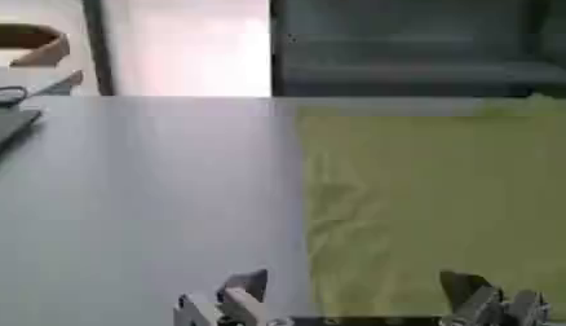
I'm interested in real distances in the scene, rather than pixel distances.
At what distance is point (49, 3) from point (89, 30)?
0.17m

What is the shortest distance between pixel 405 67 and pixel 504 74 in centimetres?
29.8

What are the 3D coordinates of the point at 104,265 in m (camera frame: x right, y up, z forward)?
(-0.117, -0.068, 0.294)

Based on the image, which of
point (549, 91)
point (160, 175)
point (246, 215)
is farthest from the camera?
point (549, 91)

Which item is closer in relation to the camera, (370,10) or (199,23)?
(370,10)

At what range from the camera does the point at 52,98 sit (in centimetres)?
65.7

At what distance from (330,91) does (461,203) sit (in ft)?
4.04

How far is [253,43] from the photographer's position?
171.6 cm

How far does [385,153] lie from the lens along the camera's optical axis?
0.46 metres

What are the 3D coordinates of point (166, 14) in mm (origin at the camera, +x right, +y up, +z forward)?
(-445, 569, 1710)

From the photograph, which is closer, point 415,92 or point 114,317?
point 114,317

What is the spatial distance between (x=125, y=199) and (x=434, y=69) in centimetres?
104.1

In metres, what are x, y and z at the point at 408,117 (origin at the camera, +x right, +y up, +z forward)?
(0.175, 0.064, 0.579)

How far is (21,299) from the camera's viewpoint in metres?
0.27

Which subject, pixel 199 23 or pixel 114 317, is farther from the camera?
pixel 199 23

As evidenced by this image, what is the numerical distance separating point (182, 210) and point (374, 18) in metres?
1.31

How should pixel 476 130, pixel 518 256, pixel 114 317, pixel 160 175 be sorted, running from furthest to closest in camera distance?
pixel 476 130, pixel 160 175, pixel 518 256, pixel 114 317

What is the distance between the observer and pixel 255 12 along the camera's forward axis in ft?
5.48

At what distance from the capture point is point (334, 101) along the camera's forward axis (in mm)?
653

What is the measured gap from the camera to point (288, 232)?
325 mm

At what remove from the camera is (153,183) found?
0.41 meters

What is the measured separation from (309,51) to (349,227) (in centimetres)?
112.8

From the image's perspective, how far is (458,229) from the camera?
32.0 centimetres
